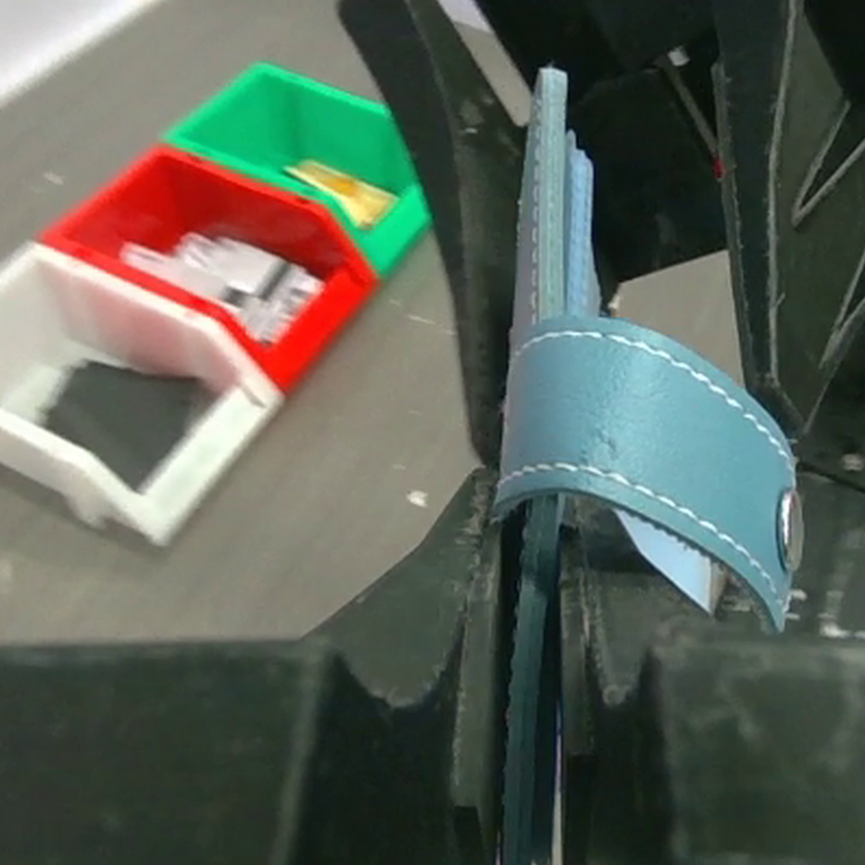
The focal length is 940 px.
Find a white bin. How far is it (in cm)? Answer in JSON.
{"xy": [51, 316], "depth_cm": 61.8}
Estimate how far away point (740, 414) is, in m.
0.107
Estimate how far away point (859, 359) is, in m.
0.638
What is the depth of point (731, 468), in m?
0.104
